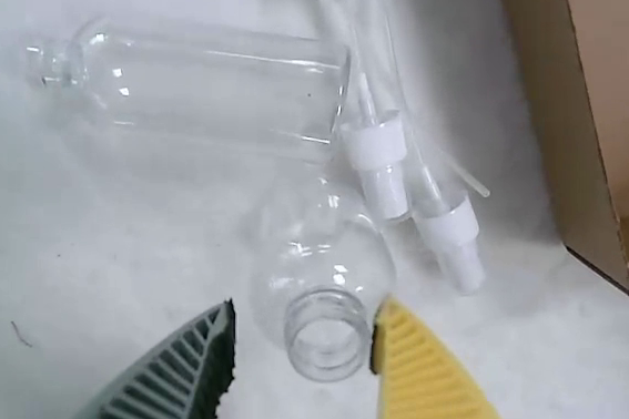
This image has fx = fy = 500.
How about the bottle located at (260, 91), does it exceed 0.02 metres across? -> Yes
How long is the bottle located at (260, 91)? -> 0.130 metres
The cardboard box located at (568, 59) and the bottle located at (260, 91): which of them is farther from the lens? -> The bottle
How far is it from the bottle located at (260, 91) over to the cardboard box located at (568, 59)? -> 0.110 metres
